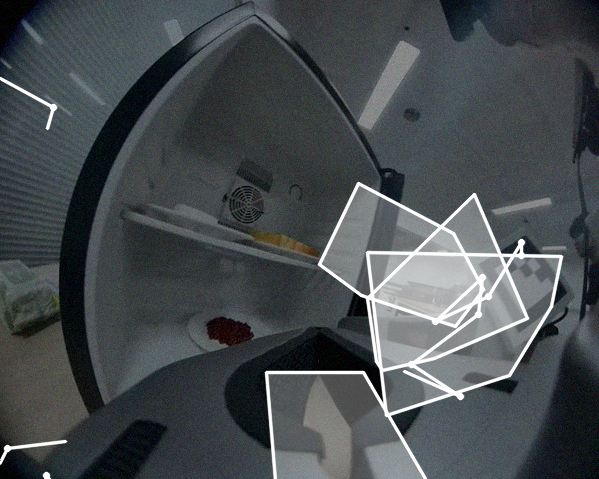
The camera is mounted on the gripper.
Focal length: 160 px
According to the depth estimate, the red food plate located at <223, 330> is 0.257 m from the camera.
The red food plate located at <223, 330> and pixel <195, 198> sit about 0.245 m from each other.
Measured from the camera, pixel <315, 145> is 0.301 m away.
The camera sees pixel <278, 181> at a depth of 0.405 m.
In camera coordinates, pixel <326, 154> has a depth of 0.319 m.
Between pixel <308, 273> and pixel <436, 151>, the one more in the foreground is pixel <308, 273>.
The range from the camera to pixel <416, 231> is 3.004 m.
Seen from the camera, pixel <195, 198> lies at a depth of 0.280 m.
